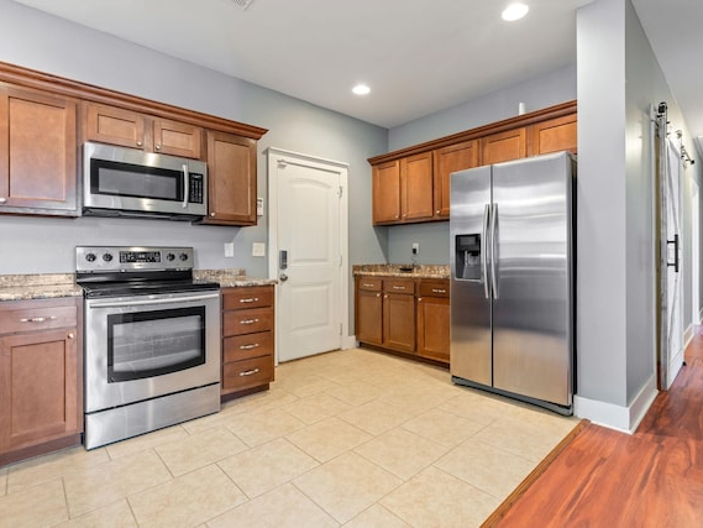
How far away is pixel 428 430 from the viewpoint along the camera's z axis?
7.97 feet

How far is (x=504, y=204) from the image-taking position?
9.35 feet

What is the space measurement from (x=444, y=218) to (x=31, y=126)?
3463 millimetres

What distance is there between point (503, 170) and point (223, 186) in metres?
2.23

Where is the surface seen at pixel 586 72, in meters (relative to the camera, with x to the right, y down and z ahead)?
(1.60, -1.30, 2.56)

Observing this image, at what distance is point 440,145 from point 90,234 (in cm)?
329

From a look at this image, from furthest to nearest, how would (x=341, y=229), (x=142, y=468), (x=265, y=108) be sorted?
(x=341, y=229)
(x=265, y=108)
(x=142, y=468)

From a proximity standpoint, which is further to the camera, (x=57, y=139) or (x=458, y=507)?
(x=57, y=139)

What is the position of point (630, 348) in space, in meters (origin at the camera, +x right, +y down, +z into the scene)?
(1.85, 0.56, 2.48)

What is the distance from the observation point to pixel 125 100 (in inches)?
107

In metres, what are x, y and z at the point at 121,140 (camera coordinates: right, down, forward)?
(-1.61, -0.87, 2.73)

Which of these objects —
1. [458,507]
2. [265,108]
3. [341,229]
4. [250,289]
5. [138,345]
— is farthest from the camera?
[341,229]

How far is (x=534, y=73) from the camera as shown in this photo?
3.50m

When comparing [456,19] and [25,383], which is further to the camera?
[456,19]

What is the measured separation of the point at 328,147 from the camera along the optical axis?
4.40 m

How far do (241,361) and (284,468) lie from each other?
1.11 meters

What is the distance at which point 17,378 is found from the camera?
2096 mm

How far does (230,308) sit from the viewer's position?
291cm

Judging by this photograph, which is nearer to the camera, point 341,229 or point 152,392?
point 152,392

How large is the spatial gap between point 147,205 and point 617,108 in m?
3.25

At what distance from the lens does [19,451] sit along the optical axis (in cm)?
213

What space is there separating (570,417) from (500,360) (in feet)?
1.86

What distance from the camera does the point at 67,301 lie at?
88.4 inches
